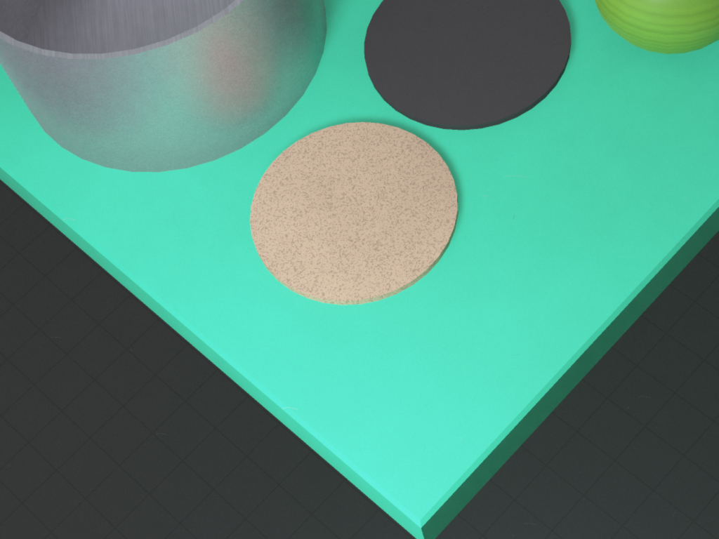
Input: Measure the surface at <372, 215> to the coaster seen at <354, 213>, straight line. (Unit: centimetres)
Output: 0.9 centimetres
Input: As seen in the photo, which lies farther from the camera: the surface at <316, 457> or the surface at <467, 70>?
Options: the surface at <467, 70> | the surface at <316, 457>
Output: the surface at <316, 457>
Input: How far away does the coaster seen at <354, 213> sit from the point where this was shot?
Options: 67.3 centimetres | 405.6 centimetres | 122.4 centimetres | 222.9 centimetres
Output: 67.3 centimetres
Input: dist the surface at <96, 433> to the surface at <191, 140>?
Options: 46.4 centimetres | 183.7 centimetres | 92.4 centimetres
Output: 92.4 centimetres
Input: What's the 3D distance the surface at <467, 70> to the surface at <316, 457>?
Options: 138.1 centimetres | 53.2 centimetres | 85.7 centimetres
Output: 85.7 centimetres
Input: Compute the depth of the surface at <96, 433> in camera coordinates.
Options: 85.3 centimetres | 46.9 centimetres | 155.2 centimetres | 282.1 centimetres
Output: 155.2 centimetres
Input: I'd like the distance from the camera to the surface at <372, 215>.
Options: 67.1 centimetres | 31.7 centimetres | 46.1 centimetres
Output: 67.1 centimetres
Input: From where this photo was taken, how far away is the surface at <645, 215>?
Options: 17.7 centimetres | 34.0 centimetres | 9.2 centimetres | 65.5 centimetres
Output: 65.5 centimetres
